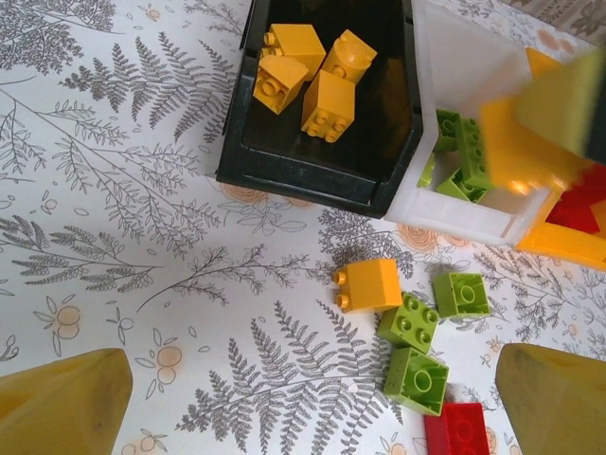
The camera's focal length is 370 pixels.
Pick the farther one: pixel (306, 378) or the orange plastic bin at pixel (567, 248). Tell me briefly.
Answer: The orange plastic bin at pixel (567, 248) is further.
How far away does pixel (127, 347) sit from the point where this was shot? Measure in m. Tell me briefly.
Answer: The camera is 0.203m from pixel (127, 347).
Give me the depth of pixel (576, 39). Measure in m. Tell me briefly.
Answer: Roughly 0.567m.
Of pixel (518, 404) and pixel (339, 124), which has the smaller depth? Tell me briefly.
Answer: Pixel (518, 404), I think.
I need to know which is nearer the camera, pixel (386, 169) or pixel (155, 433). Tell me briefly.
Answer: Pixel (155, 433) is closer to the camera.
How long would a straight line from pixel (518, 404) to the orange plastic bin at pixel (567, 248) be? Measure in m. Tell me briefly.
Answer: Roughly 0.286m in a straight line.
